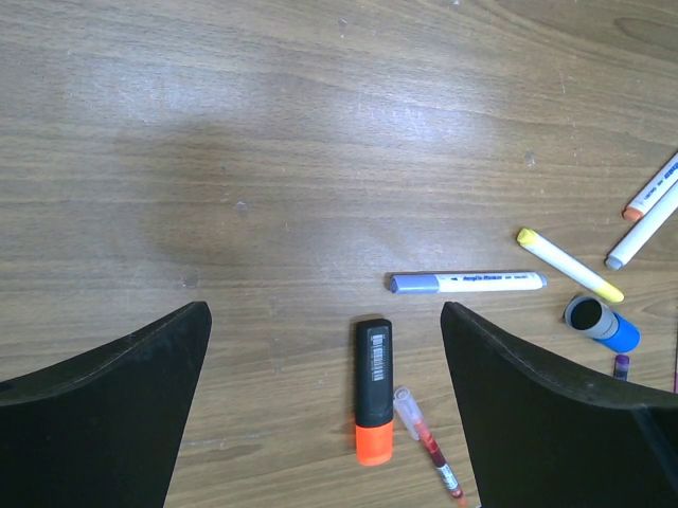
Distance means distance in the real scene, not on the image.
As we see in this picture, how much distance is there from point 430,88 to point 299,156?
89 millimetres

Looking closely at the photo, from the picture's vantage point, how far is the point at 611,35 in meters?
0.274

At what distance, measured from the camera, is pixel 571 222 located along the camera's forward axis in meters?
0.309

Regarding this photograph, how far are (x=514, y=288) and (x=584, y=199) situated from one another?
0.088 metres

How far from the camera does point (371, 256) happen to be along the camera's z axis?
0.862 feet

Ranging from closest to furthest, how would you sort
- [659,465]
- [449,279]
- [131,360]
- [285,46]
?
[659,465], [131,360], [285,46], [449,279]

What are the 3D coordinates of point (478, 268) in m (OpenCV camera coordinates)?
(0.096, 0.006, 0.293)

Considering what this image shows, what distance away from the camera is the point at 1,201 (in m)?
0.192

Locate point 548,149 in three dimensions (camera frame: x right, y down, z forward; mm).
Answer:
(142, -75, 284)

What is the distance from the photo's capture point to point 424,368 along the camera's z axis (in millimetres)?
303

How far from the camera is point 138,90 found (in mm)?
197

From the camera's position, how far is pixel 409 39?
23.2 centimetres

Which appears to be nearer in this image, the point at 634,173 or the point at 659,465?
the point at 659,465

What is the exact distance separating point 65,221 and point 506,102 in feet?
0.861

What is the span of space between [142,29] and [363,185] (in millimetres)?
136

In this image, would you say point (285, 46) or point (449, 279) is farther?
point (449, 279)

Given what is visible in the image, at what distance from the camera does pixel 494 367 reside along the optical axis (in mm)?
100

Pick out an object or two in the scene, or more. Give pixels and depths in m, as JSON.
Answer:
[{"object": "orange highlighter", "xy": [373, 392], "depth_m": 0.275}, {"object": "blue-capped white marker", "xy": [466, 282], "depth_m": 0.282}, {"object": "yellow-tipped pen", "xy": [570, 264], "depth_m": 0.309}, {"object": "red pen", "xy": [429, 449], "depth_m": 0.318}]
